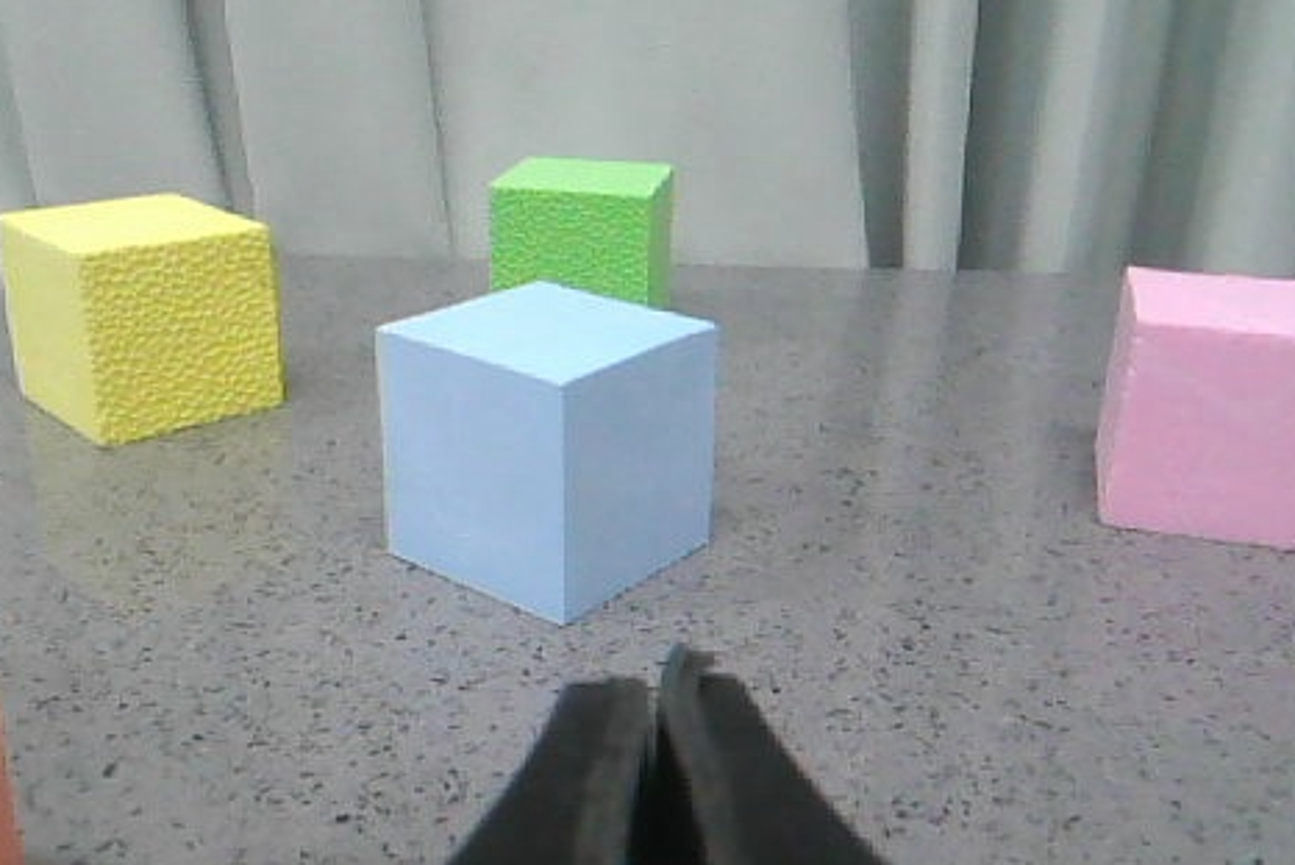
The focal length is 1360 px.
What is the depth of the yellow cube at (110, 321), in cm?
42.4
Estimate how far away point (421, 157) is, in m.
0.624
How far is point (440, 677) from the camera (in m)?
0.295
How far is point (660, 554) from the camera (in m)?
0.343
